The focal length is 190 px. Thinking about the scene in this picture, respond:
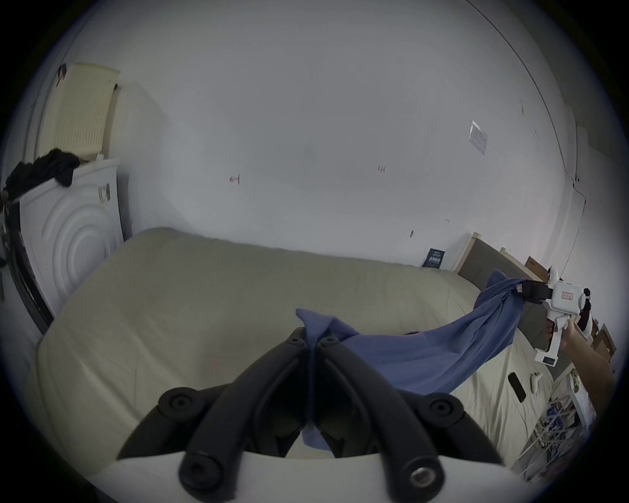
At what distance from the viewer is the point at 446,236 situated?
1.055m

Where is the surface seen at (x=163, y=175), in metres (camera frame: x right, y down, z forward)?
(-0.700, -0.358, 0.623)

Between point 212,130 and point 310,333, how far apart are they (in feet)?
2.795

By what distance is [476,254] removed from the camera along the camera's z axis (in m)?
0.993

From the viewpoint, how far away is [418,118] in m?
0.679

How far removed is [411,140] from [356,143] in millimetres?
309

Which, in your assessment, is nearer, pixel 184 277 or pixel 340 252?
pixel 184 277

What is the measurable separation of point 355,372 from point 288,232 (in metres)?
0.818

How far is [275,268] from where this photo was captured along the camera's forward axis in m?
0.664

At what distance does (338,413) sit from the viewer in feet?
0.217

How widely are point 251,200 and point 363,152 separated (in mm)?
548

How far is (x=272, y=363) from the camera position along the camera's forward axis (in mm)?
73

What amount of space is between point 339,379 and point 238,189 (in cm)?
81.6

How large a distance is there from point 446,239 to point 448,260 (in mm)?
204

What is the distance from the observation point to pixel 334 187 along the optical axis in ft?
2.617

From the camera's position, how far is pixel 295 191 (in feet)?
2.553

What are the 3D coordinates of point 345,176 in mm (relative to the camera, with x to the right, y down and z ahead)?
(138, -343, 783)

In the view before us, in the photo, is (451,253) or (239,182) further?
(451,253)

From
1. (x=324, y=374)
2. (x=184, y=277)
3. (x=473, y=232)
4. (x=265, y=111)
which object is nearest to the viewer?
(x=324, y=374)

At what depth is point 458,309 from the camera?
690 millimetres

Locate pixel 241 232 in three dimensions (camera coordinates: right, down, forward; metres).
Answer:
(-0.341, -0.093, 0.818)

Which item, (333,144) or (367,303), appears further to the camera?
(333,144)

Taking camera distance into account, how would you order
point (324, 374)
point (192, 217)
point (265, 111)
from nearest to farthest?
point (324, 374) < point (265, 111) < point (192, 217)
